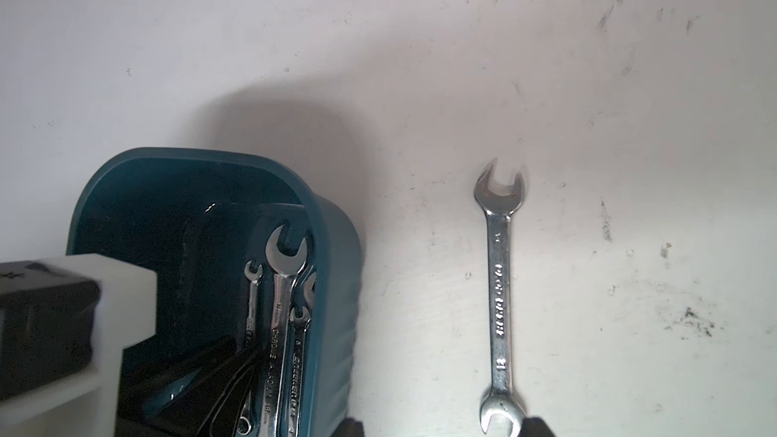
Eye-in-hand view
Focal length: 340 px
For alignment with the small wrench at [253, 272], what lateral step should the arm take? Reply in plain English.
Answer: The arm's lateral step to align the jaws with the small wrench at [253, 272] is 130 mm to the left.
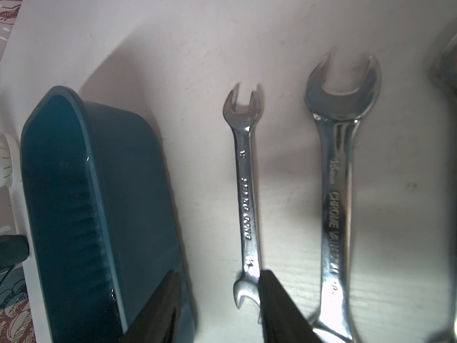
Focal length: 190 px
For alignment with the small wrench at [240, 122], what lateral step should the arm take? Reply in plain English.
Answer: The arm's lateral step to align the jaws with the small wrench at [240, 122] is 15 mm to the right.
